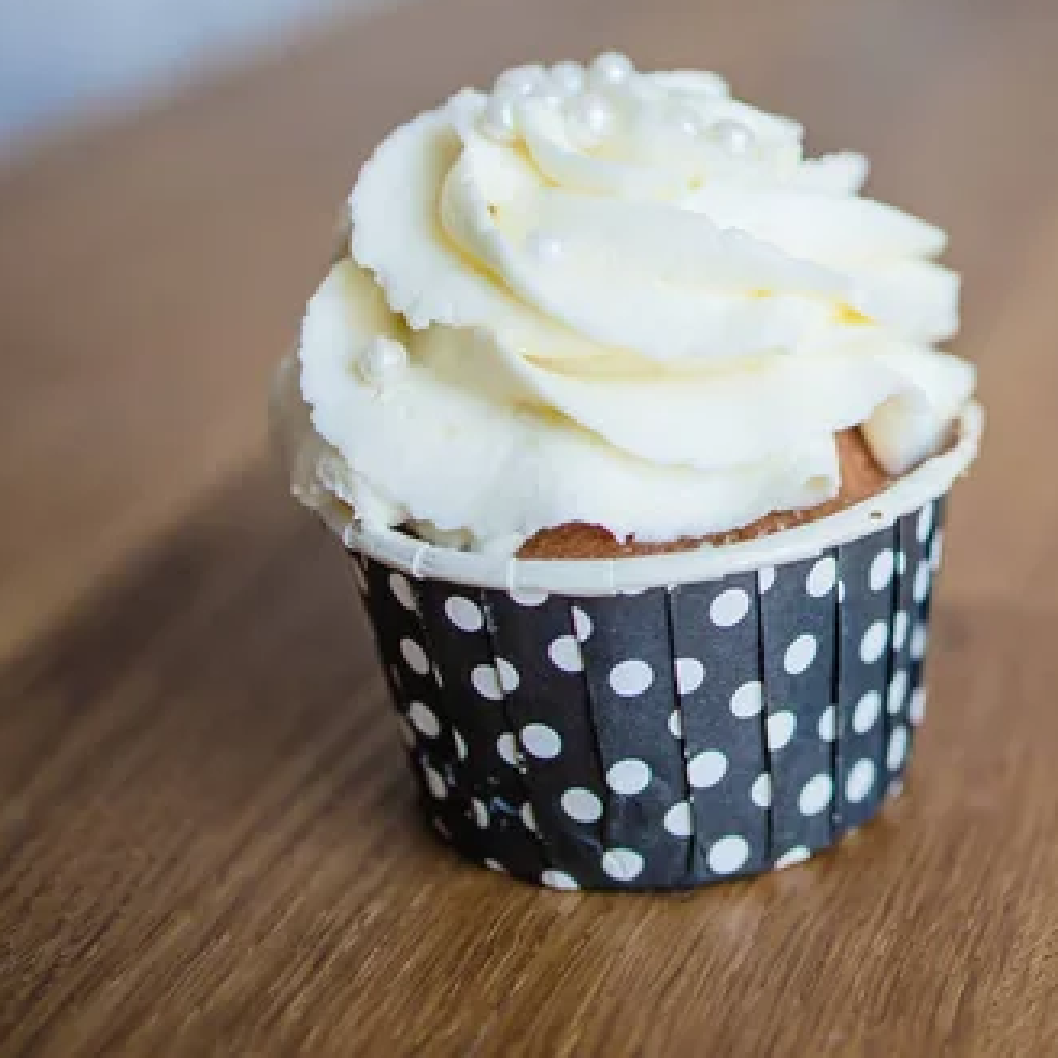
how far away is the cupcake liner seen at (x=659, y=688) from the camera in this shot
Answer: About 31.0 centimetres.
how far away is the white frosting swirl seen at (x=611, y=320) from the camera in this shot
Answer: About 30.1 centimetres.
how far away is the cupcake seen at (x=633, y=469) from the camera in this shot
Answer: About 30.0 centimetres.
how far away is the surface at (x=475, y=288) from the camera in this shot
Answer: About 30.4 centimetres.
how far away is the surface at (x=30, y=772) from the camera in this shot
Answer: About 34.1 centimetres.
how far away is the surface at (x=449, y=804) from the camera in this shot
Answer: About 32.4 centimetres.
